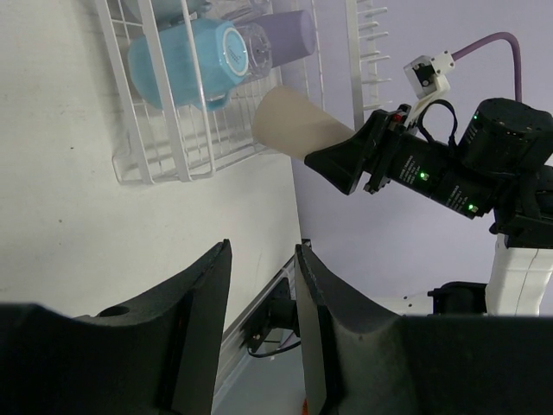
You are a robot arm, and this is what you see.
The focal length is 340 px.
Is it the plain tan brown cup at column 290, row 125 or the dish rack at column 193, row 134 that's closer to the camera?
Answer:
plain tan brown cup
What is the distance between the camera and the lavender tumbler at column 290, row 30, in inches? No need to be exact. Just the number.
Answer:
18
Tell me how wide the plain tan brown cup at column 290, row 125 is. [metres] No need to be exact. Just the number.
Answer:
0.10
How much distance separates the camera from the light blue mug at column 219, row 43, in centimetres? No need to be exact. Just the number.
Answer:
33
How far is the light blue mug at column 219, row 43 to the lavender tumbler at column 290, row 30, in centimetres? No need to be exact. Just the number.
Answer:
18
